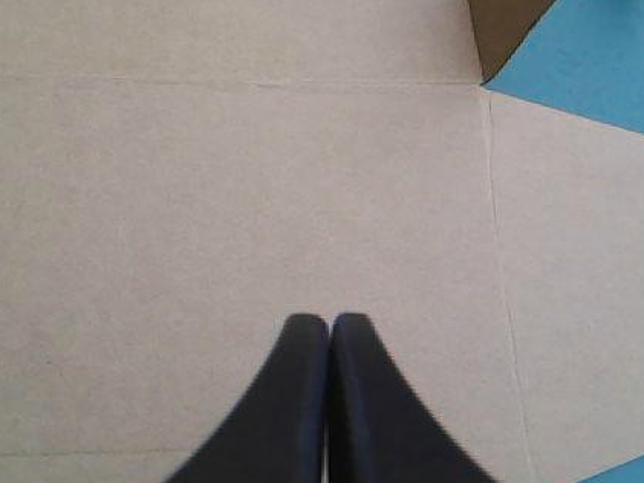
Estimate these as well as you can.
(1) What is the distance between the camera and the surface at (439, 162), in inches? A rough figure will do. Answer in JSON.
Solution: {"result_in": 14}
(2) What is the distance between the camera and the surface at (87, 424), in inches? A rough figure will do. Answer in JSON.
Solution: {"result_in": 11}
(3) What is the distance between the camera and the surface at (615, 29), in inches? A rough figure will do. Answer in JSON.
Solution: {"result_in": 15}
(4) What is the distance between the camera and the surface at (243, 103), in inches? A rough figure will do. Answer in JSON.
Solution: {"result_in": 14}
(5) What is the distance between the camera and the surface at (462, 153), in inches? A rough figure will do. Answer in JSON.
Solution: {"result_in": 14}
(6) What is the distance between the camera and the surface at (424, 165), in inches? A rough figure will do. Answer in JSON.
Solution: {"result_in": 13}
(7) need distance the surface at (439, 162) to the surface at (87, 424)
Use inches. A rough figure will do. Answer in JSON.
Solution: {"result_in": 7}
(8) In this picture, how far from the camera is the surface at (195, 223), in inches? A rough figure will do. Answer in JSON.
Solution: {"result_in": 13}
